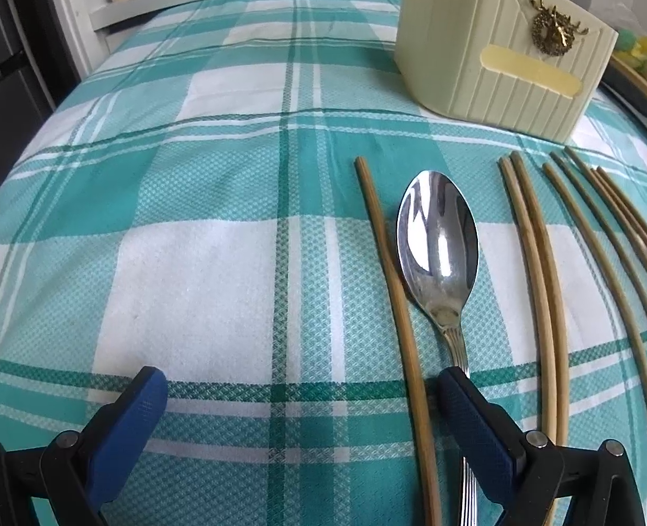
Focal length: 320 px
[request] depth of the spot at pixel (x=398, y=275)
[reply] 13.2 centimeters
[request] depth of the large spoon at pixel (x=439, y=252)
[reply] 12.7 centimeters
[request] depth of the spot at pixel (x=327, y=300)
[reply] 12.6 centimeters
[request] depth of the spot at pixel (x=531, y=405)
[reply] 10.4 centimeters
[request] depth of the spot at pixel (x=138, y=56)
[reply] 29.0 centimeters
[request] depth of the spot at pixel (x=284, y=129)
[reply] 18.8 centimeters
